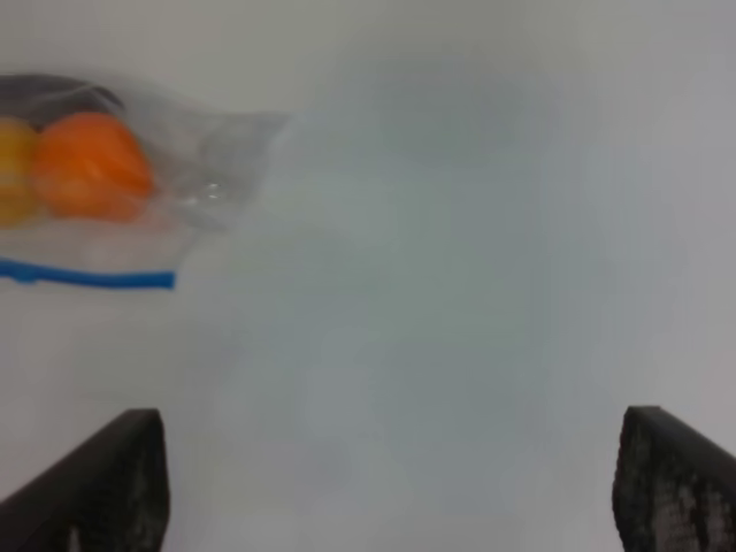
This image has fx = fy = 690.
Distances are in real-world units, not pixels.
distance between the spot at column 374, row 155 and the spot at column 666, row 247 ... 204 millimeters
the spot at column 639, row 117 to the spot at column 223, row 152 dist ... 296 millimeters
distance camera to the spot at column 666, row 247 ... 444 millimeters
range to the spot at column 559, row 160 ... 477 millimeters
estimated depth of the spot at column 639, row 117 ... 482 millimeters
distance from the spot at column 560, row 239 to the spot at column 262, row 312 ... 203 millimeters
